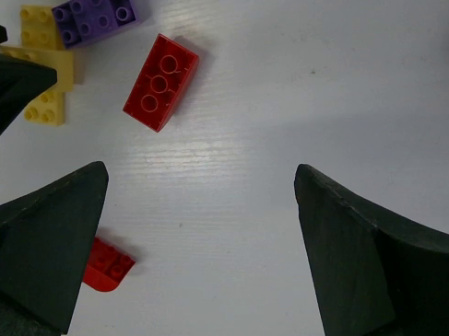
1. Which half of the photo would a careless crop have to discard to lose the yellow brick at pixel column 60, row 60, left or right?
Left
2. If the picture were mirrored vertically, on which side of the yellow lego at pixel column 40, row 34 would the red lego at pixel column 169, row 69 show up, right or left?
Right
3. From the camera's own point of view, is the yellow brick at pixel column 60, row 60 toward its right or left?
Left
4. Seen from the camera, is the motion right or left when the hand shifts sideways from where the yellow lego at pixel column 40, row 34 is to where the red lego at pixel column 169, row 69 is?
Right
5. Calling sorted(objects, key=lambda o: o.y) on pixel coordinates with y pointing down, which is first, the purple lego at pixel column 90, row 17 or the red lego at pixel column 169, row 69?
The purple lego
